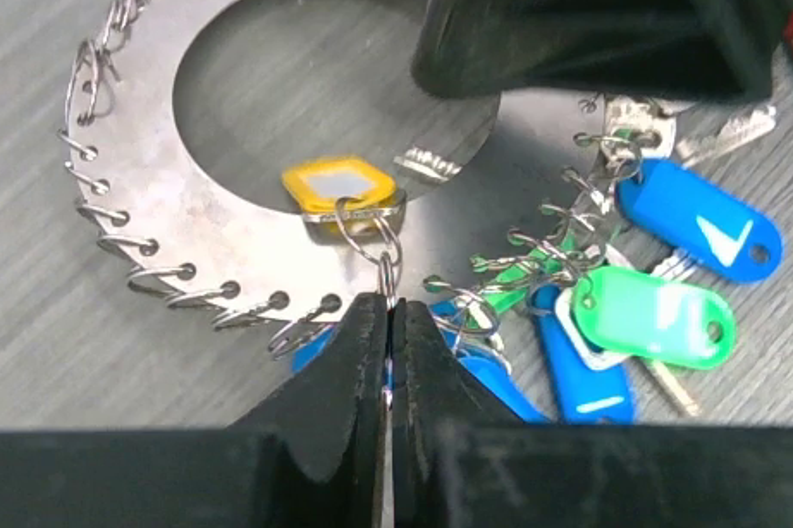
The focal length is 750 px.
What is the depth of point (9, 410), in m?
0.201
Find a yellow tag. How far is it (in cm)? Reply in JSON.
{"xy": [331, 179], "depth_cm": 18.6}
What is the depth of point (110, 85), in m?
0.202
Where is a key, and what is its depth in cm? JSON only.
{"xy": [745, 128], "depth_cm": 21.8}
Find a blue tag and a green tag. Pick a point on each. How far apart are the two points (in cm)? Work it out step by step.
Blue tag: at (675, 205), depth ≈ 20.2 cm
Green tag: at (649, 317), depth ≈ 19.2 cm
Gap in the image plane ≈ 3.1 cm
Depth gap = 20.2 - 19.2 = 1.0 cm
Straight-line distance = √(gap in the image plane² + depth gap²) = √(3.1² + 1.0²) = 3.3 cm
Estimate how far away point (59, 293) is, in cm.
20.8
